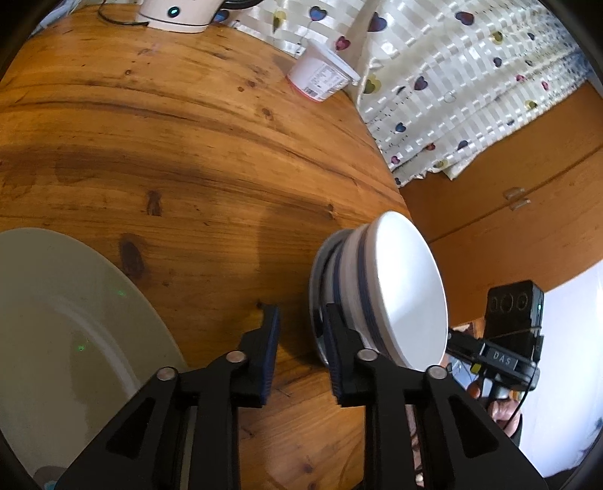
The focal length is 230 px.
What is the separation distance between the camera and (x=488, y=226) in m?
0.728

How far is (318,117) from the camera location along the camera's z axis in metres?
0.328

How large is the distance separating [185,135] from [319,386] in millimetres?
224

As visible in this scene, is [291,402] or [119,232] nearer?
[119,232]

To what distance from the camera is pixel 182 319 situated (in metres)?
0.114

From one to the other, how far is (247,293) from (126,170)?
11.9 centimetres

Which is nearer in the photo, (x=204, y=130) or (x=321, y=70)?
(x=204, y=130)

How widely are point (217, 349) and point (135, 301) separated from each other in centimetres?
6.1

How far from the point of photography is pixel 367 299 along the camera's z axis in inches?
4.20

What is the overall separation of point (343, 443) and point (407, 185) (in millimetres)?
1109

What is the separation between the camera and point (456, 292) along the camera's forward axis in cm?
84.0

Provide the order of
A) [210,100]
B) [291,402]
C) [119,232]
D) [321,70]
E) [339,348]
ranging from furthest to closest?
[321,70] → [210,100] → [291,402] → [119,232] → [339,348]

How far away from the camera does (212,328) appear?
12.3 cm

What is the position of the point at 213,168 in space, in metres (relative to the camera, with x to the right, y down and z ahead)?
(-0.067, -0.066, 0.164)

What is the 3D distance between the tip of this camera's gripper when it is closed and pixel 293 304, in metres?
0.037

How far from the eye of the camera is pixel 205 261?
136mm

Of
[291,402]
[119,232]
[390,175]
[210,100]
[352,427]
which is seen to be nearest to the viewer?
[119,232]

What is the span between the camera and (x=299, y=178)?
22.8 centimetres

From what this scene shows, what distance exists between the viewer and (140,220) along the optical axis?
0.377 feet

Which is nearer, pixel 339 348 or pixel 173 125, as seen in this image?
pixel 339 348

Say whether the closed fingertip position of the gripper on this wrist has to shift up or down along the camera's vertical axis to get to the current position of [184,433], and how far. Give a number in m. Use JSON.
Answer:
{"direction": "down", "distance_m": 0.024}

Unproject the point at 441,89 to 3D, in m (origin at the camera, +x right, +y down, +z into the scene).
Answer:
(0.531, -0.611, 0.586)

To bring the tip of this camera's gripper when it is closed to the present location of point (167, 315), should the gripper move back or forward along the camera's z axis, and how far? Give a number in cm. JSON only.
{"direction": "back", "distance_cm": 2.2}

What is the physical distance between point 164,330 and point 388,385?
8.4 cm

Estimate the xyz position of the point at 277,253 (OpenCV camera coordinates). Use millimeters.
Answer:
(-17, 0, 176)

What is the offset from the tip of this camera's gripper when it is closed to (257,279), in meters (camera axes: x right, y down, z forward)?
(-0.028, -0.016, 0.025)

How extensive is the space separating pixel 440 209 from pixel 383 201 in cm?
75.0
